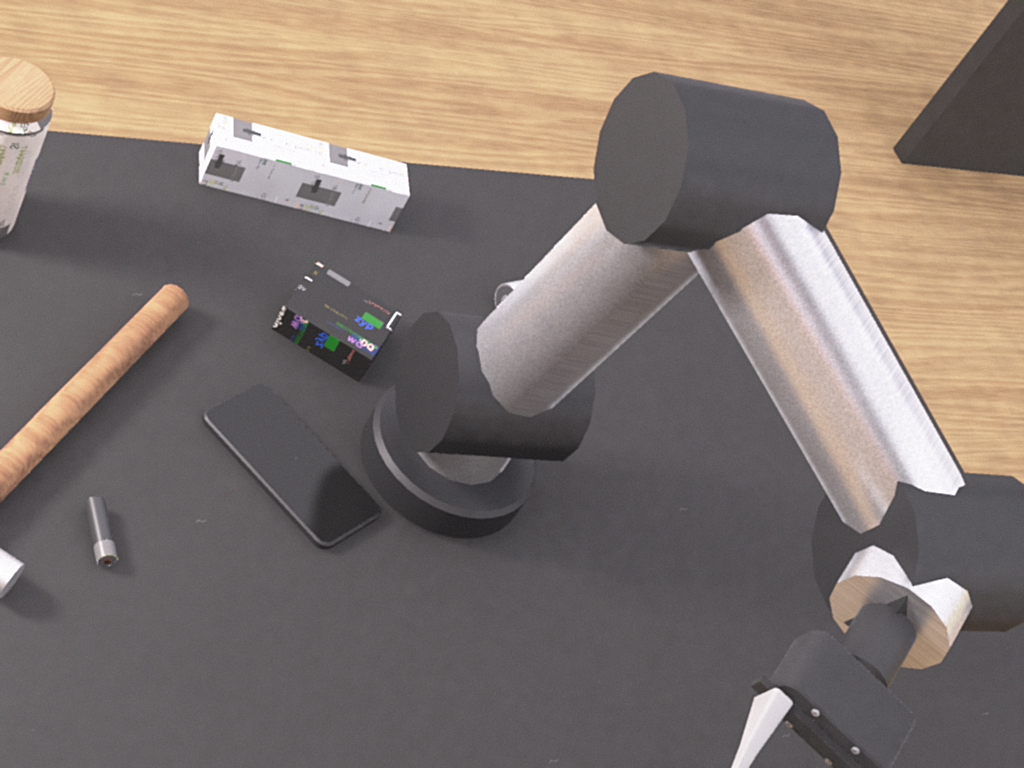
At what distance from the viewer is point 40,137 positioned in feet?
4.478

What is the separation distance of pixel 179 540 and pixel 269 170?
0.384 meters

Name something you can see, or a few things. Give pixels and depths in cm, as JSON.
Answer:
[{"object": "box", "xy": [336, 321], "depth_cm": 149.4}, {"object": "phone", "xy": [291, 466], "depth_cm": 140.3}]

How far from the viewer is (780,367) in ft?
3.848

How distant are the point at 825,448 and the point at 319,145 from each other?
0.606 metres

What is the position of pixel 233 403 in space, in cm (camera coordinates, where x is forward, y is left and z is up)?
(141.9, 21.3, -1.5)

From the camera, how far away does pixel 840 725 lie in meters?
1.116

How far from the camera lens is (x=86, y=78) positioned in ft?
8.481

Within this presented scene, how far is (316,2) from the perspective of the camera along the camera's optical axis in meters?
2.936

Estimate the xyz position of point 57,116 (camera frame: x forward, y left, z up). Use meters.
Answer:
(2.510, 0.615, 0.362)

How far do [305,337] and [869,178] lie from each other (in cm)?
201.9

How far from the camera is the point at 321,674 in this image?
1.302 m

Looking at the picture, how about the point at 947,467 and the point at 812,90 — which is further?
the point at 812,90

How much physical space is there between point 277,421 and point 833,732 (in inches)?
20.34

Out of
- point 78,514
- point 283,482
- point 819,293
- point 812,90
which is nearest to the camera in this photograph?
point 819,293

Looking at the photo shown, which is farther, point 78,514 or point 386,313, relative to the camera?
point 386,313

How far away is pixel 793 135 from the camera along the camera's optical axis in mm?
1145

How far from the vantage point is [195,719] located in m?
1.234
